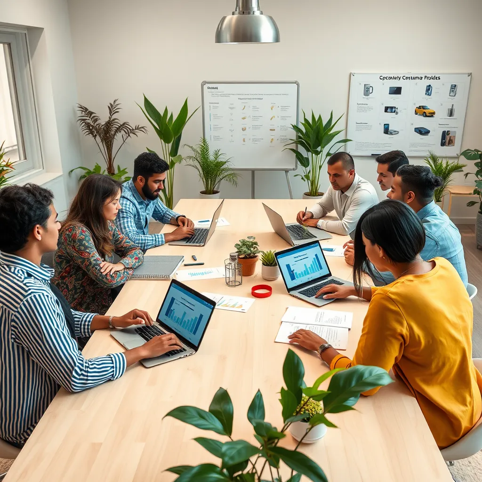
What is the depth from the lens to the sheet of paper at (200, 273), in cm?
270.3
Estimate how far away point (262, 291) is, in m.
2.42
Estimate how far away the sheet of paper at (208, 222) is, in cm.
364.6
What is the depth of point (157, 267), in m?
2.76
